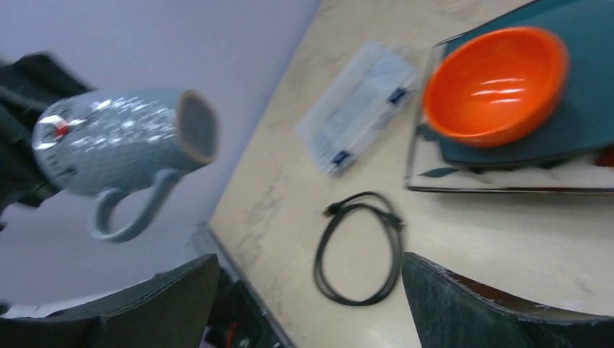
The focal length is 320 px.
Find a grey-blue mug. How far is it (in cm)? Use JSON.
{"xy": [120, 141], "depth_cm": 17.0}
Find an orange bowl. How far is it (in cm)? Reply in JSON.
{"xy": [493, 90], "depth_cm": 29.6}
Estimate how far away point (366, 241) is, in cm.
43.0
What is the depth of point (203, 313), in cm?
12.2
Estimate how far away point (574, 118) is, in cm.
26.0
